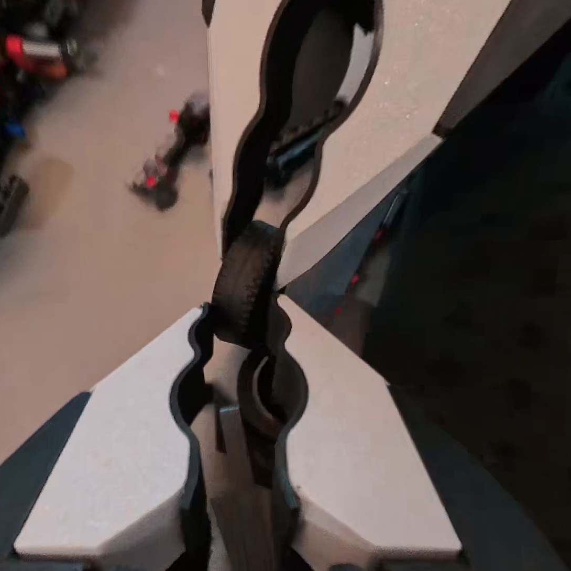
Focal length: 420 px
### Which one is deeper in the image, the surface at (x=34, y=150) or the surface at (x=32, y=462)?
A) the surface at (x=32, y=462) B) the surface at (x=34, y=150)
B) the surface at (x=34, y=150)

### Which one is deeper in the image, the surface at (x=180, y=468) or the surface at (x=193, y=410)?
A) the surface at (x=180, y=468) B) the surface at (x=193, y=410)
B) the surface at (x=193, y=410)

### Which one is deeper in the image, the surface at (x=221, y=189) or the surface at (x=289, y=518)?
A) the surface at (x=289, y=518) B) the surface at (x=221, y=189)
B) the surface at (x=221, y=189)

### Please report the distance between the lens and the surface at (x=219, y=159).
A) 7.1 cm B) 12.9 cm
B) 12.9 cm

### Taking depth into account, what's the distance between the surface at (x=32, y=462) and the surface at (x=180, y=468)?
2.7 cm

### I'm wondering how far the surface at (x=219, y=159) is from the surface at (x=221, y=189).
0.8 cm

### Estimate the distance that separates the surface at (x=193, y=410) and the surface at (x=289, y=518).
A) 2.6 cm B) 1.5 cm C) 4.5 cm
C) 4.5 cm

